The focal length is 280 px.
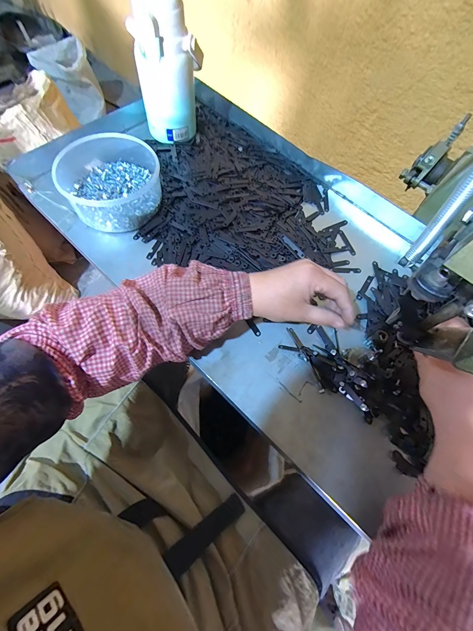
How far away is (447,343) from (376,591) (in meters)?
0.22

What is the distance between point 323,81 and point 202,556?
1.49 metres

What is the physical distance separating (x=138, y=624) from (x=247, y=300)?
0.28m

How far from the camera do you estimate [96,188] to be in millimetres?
448

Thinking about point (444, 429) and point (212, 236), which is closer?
point (444, 429)

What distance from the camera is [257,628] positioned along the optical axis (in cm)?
38.7

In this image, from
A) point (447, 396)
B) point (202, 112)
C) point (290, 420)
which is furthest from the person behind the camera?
point (202, 112)

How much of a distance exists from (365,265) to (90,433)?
1.745 feet

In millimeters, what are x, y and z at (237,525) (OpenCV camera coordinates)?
(2, 356, 474)

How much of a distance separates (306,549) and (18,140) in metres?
1.36

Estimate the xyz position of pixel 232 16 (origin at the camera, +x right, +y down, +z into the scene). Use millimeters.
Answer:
(-16, -1283, 1196)

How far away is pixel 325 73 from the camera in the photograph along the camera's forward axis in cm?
106.3

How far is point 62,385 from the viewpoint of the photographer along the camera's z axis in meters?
0.26

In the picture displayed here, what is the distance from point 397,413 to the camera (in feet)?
1.16

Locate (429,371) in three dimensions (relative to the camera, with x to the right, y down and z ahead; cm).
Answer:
(19.8, 5.7, 28.6)

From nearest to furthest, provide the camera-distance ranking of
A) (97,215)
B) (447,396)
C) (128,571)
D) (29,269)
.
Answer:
(128,571), (447,396), (97,215), (29,269)

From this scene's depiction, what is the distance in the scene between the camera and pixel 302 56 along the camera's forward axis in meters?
1.07

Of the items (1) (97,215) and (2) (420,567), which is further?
(1) (97,215)

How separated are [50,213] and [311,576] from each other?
0.70m

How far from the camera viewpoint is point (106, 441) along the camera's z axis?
453 millimetres

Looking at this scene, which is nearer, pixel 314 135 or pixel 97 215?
pixel 97 215

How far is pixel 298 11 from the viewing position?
38.63 inches

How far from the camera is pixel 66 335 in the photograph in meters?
0.27
